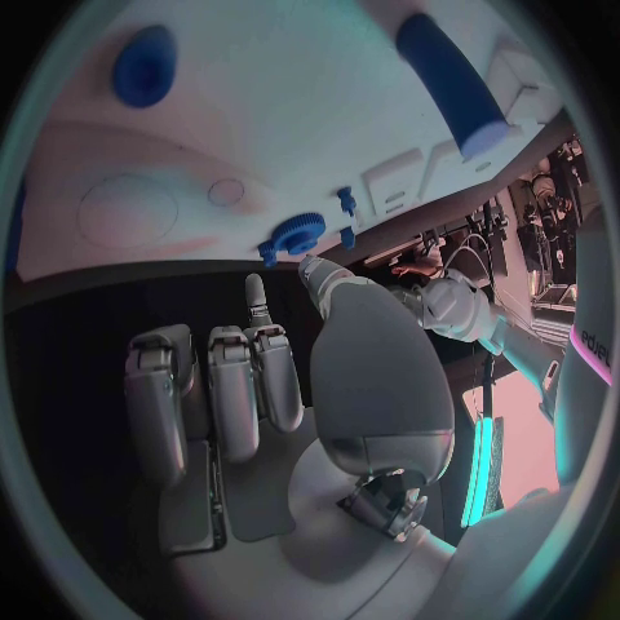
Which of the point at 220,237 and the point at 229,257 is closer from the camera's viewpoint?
the point at 220,237

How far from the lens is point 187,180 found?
6.9cm

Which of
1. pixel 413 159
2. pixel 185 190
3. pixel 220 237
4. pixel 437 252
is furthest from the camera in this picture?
pixel 437 252

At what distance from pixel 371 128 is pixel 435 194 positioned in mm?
182

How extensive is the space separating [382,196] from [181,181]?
0.174 meters

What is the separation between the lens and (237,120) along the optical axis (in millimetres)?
49

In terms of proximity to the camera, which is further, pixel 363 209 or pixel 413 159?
pixel 363 209

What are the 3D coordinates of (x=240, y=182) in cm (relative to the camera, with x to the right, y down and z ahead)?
(-3.9, -6.1, 9.1)

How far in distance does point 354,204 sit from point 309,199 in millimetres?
40

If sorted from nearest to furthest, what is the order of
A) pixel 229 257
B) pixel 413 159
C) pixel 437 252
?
pixel 413 159
pixel 229 257
pixel 437 252

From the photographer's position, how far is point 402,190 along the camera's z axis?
150 millimetres

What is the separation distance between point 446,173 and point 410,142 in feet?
0.264

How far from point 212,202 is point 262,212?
1.84 inches

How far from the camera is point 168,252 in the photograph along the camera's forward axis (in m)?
0.122

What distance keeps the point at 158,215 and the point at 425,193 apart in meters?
0.263

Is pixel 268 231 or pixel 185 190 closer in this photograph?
pixel 185 190

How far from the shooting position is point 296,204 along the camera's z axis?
14.2cm

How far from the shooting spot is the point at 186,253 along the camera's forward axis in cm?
14.1

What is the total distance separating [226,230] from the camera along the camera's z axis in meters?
0.136

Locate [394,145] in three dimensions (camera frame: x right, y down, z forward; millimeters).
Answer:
(64, -94, 93)

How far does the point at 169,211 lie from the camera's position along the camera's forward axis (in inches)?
3.20

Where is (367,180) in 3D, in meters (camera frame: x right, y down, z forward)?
(0.053, -0.087, 0.126)

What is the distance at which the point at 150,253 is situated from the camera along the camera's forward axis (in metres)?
0.109
